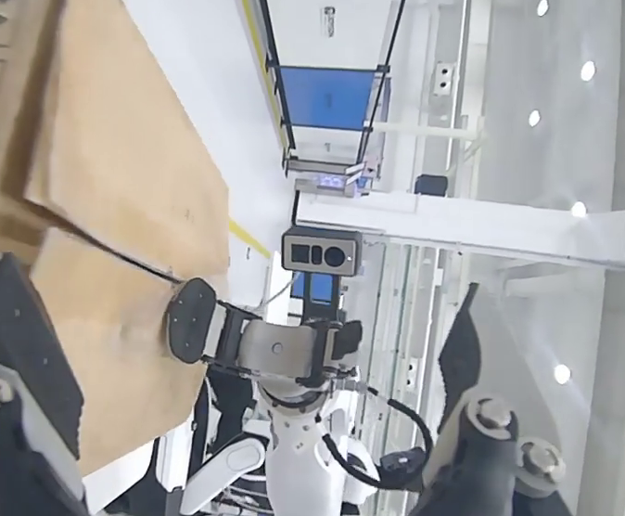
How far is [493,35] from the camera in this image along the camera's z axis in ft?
19.925

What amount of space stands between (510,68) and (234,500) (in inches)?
238.98

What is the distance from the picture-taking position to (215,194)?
0.392 m

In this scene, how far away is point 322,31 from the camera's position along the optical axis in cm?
344.8

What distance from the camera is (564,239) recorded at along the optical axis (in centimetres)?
562.6

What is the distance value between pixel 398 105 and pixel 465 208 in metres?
1.579

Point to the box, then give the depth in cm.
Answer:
[87,127], 17.8 cm

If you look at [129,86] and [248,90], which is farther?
[248,90]

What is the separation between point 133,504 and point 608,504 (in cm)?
527.3

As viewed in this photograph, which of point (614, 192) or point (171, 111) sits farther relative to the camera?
point (614, 192)

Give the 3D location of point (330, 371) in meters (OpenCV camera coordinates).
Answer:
(0.012, 0.076, 0.302)

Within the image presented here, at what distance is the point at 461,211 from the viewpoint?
5.760 metres

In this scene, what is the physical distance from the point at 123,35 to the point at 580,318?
6.408 meters

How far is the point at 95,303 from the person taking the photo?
0.200 metres

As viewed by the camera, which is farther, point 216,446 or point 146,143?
point 216,446

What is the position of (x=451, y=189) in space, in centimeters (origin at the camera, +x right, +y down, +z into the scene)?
(182.3, -90.7, 623.5)

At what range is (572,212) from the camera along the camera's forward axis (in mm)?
5537

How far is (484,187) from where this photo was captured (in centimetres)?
610.4
